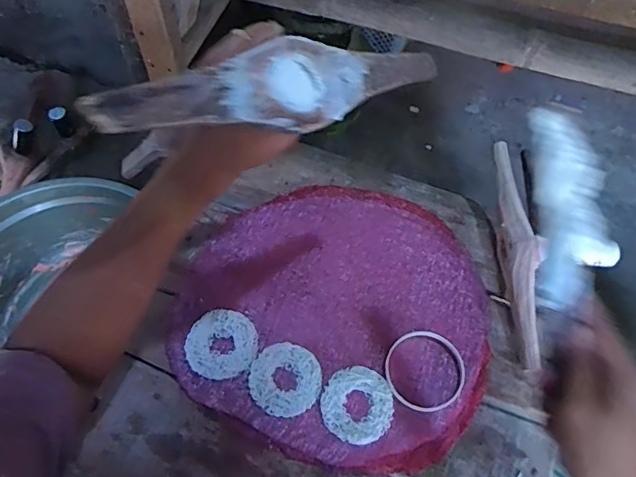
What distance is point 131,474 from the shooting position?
1.681 ft

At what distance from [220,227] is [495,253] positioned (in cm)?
36.6

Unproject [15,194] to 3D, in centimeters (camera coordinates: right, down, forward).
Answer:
(-51.1, -7.4, 83.9)

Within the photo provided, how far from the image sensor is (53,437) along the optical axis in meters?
0.325

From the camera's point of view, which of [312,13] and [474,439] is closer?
[474,439]

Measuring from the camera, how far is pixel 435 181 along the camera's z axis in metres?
1.128

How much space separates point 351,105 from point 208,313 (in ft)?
1.077

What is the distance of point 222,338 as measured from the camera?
582mm

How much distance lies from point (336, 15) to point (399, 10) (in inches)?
4.39

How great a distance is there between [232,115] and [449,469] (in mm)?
440

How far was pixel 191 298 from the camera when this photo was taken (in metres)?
0.604

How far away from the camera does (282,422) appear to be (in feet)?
1.780

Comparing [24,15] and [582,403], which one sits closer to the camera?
[582,403]

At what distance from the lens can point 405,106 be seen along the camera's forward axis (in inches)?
50.02

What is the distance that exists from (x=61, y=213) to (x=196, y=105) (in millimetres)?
719

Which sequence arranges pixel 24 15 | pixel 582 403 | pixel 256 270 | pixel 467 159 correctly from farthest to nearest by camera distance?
pixel 24 15 > pixel 467 159 > pixel 256 270 > pixel 582 403

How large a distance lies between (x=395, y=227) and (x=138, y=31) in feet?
1.608

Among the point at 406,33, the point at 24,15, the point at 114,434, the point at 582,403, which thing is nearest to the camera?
the point at 582,403

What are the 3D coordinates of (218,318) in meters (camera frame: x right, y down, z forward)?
(-0.118, 0.096, 0.591)

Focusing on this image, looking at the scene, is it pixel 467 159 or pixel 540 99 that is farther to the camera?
pixel 540 99

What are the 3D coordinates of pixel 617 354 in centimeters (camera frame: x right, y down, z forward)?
(20.5, 7.9, 34.0)

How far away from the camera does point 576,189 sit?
0.357 metres

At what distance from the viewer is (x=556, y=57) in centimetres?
83.4
